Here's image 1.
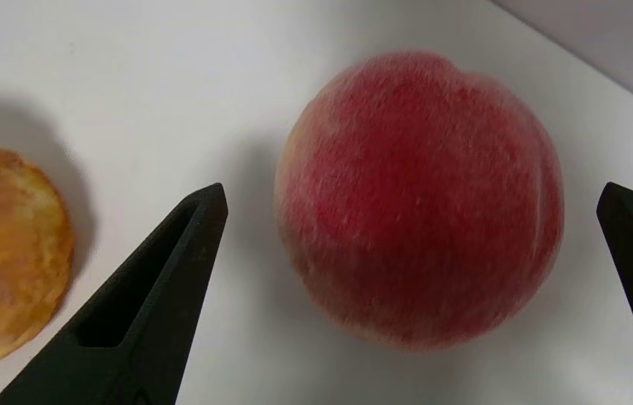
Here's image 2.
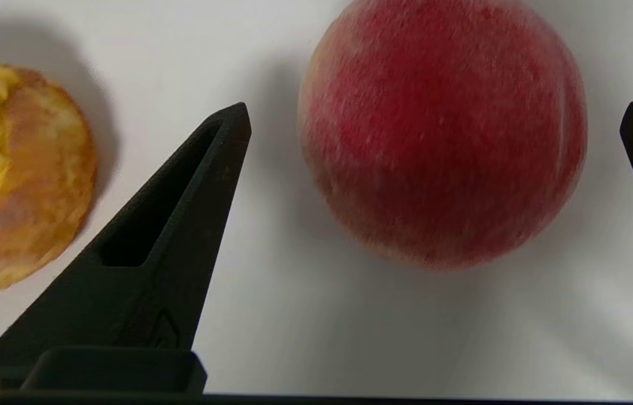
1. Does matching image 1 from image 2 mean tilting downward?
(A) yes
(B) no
B
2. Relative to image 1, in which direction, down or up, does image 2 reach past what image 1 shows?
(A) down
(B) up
A
